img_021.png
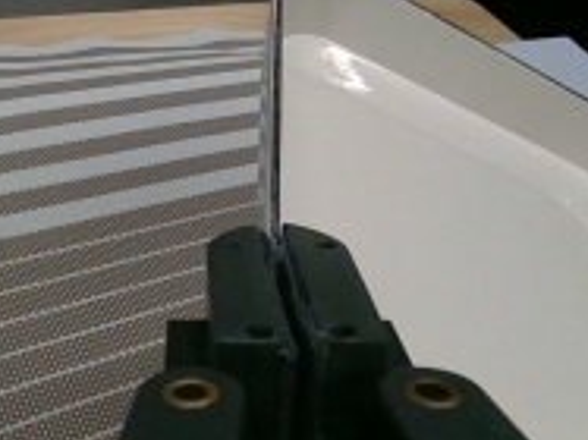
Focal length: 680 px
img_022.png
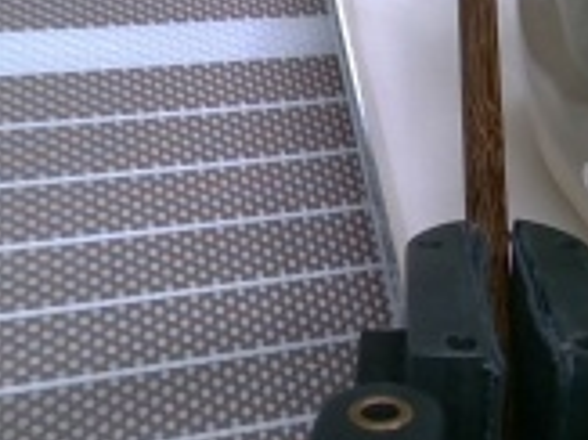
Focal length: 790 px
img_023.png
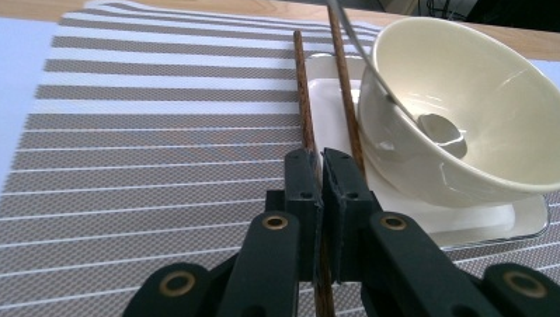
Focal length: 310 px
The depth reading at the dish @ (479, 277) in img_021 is 18.0 centimeters.
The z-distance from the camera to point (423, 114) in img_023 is 21.3 centimeters.
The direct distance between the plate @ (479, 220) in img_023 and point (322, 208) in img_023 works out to 16.5 centimeters.
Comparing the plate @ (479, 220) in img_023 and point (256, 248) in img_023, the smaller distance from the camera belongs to point (256, 248) in img_023.
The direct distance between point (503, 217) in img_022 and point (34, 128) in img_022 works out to 9.1 centimeters.
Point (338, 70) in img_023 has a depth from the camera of 21.9 centimeters.
